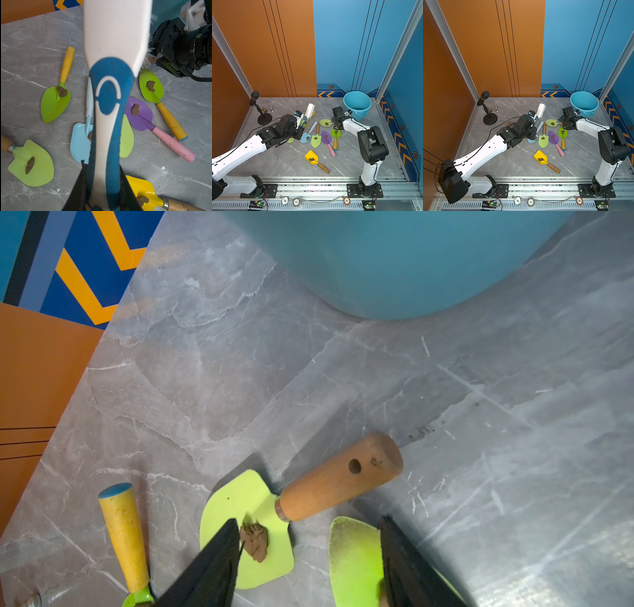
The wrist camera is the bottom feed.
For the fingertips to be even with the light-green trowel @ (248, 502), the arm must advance 6 centimeters.
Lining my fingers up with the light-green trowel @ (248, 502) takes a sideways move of 5 centimeters left.
